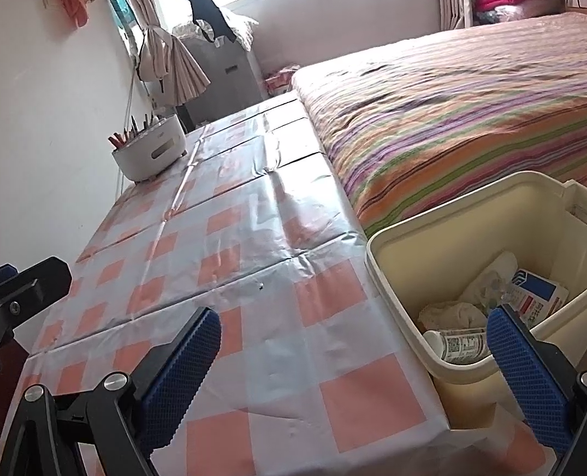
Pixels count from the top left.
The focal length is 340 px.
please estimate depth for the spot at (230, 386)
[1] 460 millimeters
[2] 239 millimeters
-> 2
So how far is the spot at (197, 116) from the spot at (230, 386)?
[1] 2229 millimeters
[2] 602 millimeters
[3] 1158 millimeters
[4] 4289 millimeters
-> 1
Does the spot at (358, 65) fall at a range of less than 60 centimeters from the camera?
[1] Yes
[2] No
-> 2
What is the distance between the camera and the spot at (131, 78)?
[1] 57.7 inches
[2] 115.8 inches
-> 1
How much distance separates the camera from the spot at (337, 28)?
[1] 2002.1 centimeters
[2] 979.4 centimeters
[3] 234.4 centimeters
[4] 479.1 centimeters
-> 3
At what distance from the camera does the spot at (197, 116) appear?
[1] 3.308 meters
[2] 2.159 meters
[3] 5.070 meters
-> 2
